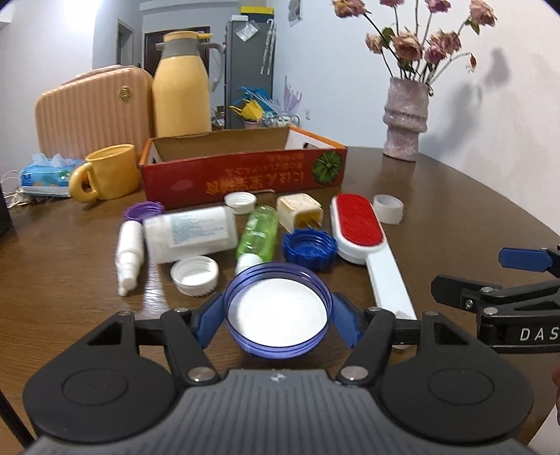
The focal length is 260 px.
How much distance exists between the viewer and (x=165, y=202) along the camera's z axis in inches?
13.66

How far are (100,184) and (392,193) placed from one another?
1.706 ft

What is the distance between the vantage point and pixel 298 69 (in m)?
1.96

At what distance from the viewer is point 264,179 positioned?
391 millimetres

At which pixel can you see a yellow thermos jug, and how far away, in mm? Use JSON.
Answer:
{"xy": [182, 87], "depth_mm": 477}

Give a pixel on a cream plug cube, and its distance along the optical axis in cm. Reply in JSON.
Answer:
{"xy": [300, 210], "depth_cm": 29.6}

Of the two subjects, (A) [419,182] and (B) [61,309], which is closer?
(B) [61,309]

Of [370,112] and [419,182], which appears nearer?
[419,182]

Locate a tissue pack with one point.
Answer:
(45, 175)

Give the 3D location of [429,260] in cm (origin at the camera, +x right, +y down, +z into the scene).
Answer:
(17.9, 3.2, 27.3)

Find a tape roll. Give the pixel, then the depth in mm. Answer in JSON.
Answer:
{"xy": [387, 208], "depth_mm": 336}

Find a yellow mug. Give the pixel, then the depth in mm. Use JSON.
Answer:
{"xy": [107, 173], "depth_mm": 363}

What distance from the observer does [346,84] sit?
1.31m

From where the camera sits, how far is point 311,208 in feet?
0.99

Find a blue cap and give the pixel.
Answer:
[309, 248]

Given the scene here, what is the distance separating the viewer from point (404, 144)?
0.66 m

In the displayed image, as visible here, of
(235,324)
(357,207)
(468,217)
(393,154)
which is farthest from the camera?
(393,154)

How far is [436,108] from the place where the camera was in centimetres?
72.7

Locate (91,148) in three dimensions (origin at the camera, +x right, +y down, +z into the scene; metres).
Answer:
(-0.428, -0.194, 0.464)

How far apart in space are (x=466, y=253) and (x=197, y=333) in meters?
0.34

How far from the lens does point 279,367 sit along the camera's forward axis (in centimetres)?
16.1

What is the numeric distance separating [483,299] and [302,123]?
2176 millimetres

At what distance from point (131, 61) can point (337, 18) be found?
11.236ft
